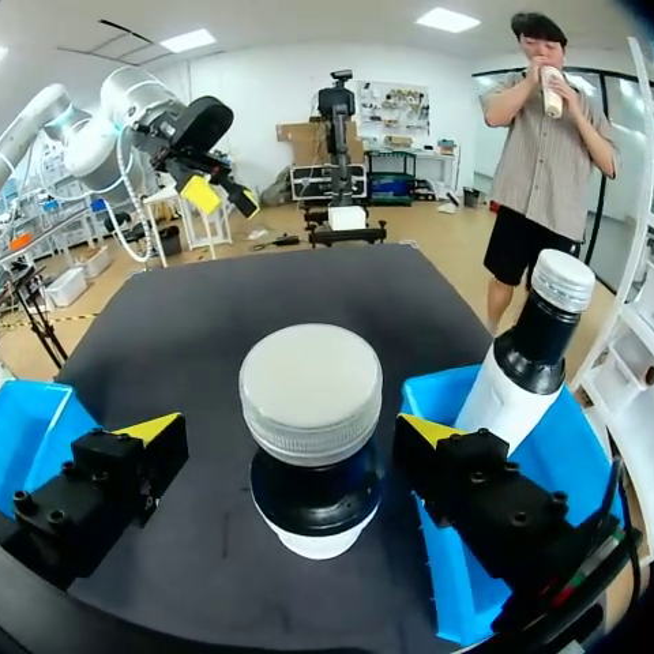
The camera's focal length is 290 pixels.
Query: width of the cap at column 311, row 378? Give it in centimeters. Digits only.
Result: 3.7
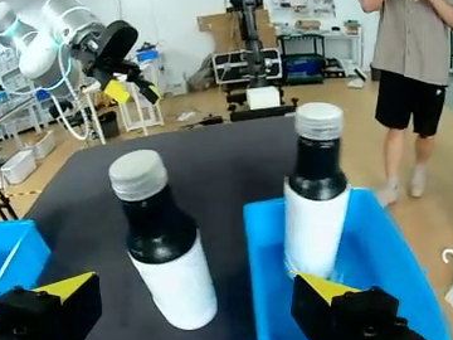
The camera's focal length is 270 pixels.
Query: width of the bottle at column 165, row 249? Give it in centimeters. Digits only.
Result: 5.9
